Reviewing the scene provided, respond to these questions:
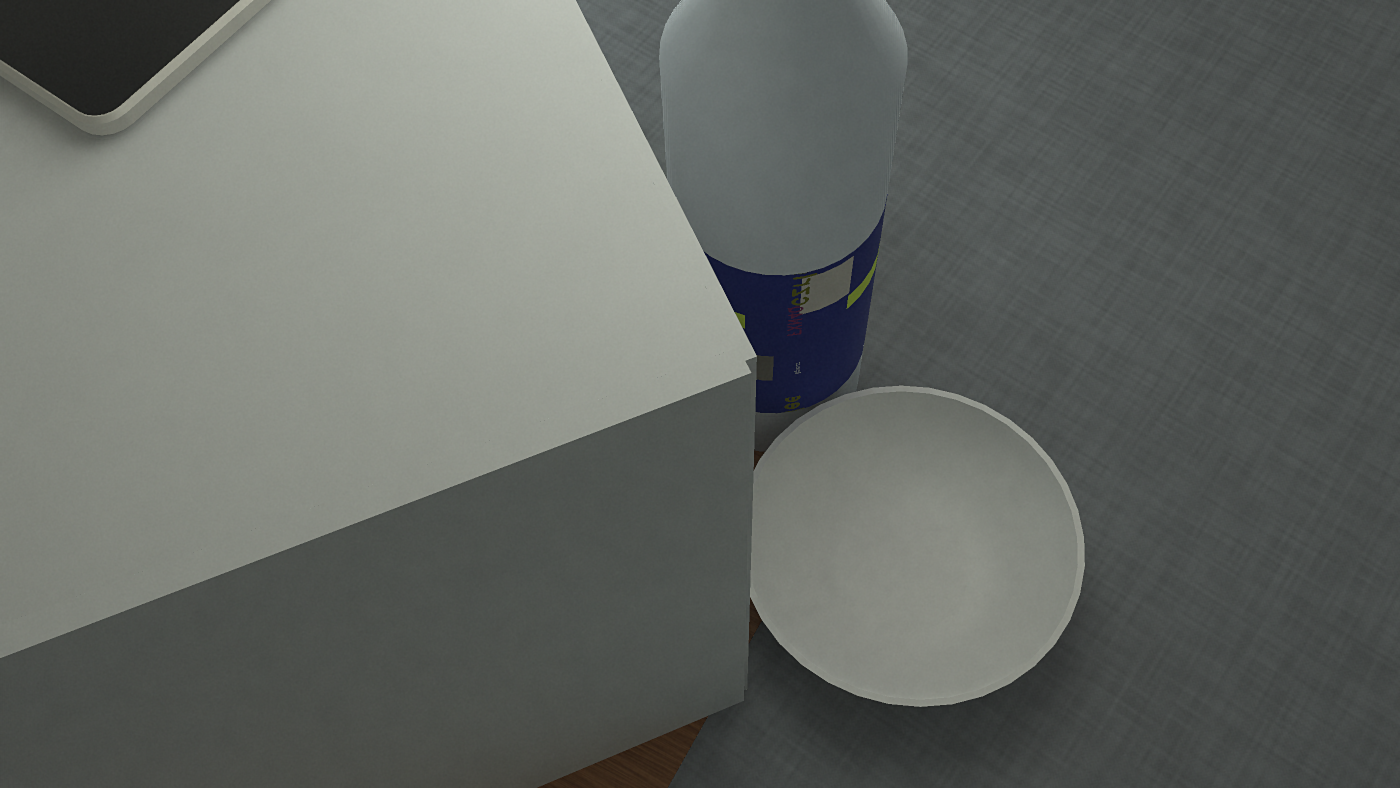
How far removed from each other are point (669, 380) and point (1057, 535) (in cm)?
31.9

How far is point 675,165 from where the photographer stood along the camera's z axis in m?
0.55

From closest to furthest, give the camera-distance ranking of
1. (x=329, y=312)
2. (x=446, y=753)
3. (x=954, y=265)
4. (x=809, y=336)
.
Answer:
(x=329, y=312) < (x=446, y=753) < (x=809, y=336) < (x=954, y=265)

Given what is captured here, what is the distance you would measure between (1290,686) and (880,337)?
247 mm

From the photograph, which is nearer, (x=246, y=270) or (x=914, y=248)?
(x=246, y=270)

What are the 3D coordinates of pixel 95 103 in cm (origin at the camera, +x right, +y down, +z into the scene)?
(-17.5, -8.4, 42.6)

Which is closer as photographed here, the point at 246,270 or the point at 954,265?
the point at 246,270

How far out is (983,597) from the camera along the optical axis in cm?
66.5

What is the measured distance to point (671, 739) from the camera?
642mm

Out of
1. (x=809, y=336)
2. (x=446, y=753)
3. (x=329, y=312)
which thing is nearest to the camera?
(x=329, y=312)

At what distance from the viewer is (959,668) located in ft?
2.10

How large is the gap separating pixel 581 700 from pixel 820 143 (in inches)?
8.90

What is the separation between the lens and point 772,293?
58.2cm

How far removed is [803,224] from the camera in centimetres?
54.2

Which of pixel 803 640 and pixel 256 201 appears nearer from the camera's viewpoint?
pixel 256 201

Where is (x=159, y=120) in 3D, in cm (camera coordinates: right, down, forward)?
(-15.9, -8.0, 43.4)

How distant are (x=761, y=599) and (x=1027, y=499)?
0.13 m

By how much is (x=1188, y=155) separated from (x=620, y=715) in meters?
0.43

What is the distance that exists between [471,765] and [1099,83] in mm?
501

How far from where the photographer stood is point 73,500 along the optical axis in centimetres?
37.6

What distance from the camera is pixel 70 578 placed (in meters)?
0.37

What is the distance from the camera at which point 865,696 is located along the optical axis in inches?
23.90

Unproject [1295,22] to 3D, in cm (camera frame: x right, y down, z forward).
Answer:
(33.4, -20.8, 82.9)
